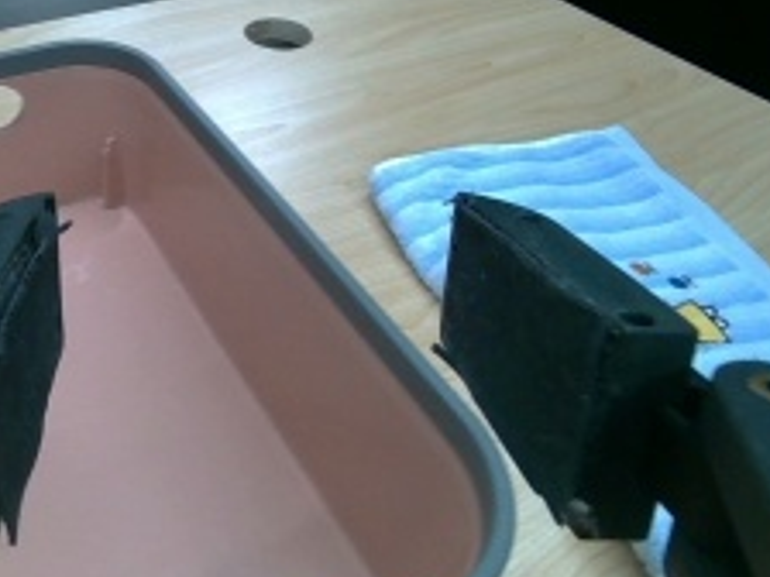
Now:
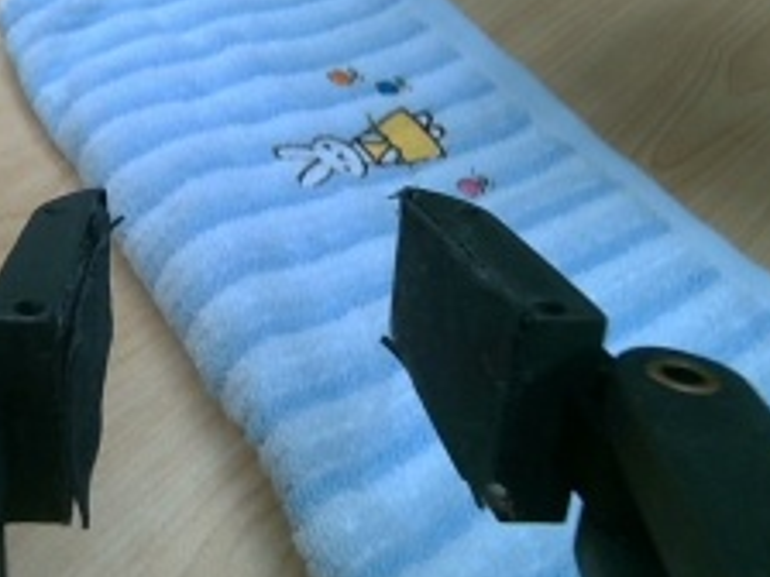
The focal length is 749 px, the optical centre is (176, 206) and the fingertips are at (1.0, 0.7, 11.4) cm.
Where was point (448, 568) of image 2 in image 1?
out of view
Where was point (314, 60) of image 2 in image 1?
[618, 252]
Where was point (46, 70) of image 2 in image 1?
[417, 226]
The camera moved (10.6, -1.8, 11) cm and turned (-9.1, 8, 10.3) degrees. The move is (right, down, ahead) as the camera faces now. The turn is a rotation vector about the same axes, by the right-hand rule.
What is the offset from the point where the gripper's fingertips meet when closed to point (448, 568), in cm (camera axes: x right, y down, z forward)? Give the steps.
In image 1: out of view, so can't triangulate
Estimated depth ≈ 15.4 cm
Right of the camera = (x - centre x) × depth / focal length = (448 - 176) × 15.4 / 749 = 5.6 cm
Down from the camera = (y - centre y) × depth / focal length = (568 - 206) × 15.4 / 749 = 7.4 cm
Offset = (right, down, depth) - fingertips = (5.6, 7.4, 15.4) - (1.0, 0.7, 11.4) = (4.6, 6.7, 4.0) cm
If I closed now, would that point be between the fingertips? no
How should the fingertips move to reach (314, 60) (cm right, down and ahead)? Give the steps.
In image 1: (618, 252)
Lens distortion: small
With the camera's turn undone = (618, 252) rotated by (9.1, -8, -10.3) degrees = (482, 68)
Parallax in x = 482 - 314 = 168 px
Pixels from centre = 482 - 176 = 306 px
Depth = (focal length × move right - pixels from centre × move ahead) / parallax = (749 × 10.6 - 306 × 11) / 168 = (7939.4 - 3366) / 168 = 4573.4 / 168 = 27.2 cm
Right of the camera = (x - centre x) × depth / focal length = (314 - 176) × 27.2 / 749 = 5.0 cm
Down from the camera = (y - centre y) × depth / focal length = (60 - 206) × 27.2 / 749 = -5.3 cm
Offset = (right, down, depth) - fingertips = (5.0, -5.3, 27.2) - (1.0, 0.7, 11.4) = (4.0, -6.0, 15.8) cm
If I closed now, would that point be between the fingertips? no
